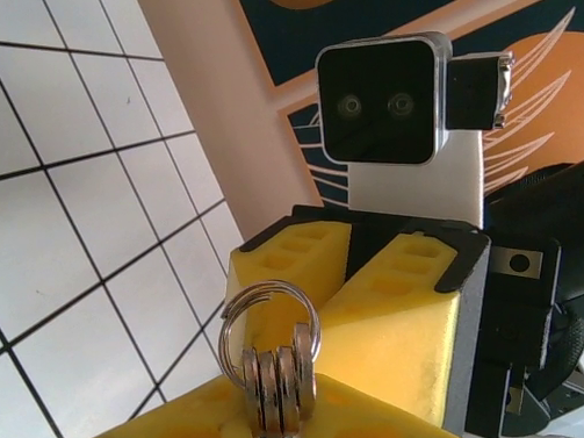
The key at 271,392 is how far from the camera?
It's 7.1 cm away.
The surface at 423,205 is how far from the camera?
It's 17.0 cm away.
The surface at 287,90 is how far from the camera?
It's 64.4 cm away.
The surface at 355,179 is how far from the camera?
It's 18.1 cm away.
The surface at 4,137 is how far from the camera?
It's 31.7 cm away.
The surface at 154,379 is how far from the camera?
It's 37.8 cm away.
